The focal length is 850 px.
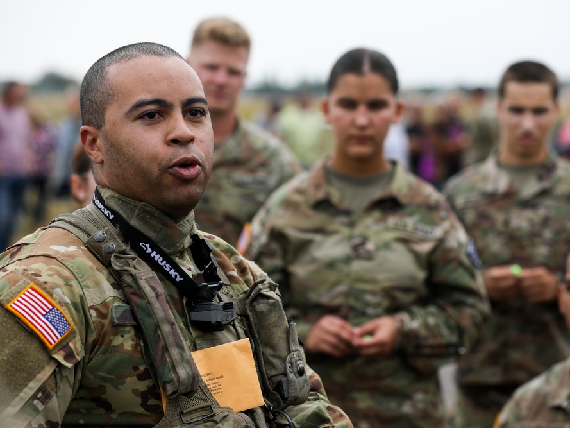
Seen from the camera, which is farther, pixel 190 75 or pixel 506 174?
pixel 506 174

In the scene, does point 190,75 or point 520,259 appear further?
point 520,259

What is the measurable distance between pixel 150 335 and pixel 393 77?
277 cm

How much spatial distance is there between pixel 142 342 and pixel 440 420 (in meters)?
2.68

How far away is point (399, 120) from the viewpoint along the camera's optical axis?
15.9 ft

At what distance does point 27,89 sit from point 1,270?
10632mm

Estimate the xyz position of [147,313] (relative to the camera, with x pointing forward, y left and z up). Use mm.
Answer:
(2068, 334, -242)

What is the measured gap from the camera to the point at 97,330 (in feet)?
6.68

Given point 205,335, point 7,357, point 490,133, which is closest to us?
point 7,357

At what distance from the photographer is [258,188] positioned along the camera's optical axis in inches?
211

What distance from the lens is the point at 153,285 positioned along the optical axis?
211 cm

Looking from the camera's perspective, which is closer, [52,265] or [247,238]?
[52,265]

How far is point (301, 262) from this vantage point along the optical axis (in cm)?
429

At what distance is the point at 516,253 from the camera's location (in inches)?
212

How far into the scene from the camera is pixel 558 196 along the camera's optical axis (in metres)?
5.38

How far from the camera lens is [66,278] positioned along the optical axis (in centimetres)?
204

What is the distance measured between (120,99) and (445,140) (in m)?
13.3

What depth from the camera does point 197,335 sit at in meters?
2.25

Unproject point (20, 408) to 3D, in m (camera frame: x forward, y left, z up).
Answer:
(1.89, 0.59, -0.43)

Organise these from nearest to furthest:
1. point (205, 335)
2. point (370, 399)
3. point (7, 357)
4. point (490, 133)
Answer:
point (7, 357) < point (205, 335) < point (370, 399) < point (490, 133)

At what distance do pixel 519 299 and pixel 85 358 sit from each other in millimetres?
3834

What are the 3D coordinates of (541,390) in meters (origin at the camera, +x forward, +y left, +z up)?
(4.68, -1.42, -0.98)

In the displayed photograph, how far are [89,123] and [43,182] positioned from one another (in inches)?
462
